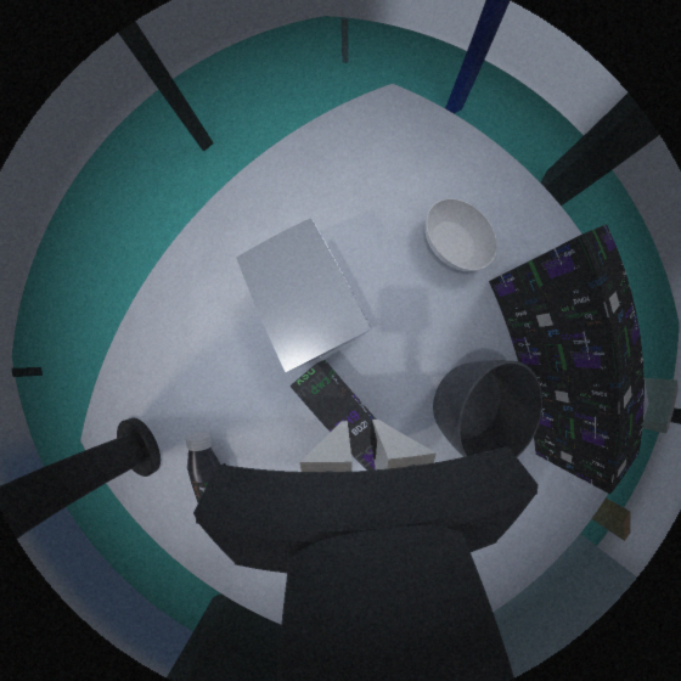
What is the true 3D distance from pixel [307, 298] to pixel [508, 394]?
9.3 inches.
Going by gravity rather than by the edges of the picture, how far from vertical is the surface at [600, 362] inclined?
0 degrees.
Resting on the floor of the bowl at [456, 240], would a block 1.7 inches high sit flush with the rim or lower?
Nope.
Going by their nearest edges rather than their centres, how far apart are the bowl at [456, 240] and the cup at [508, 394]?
3.7 inches.
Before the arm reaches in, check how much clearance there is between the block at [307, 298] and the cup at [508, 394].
3.6 inches.
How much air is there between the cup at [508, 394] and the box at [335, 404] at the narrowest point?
1.9 inches.
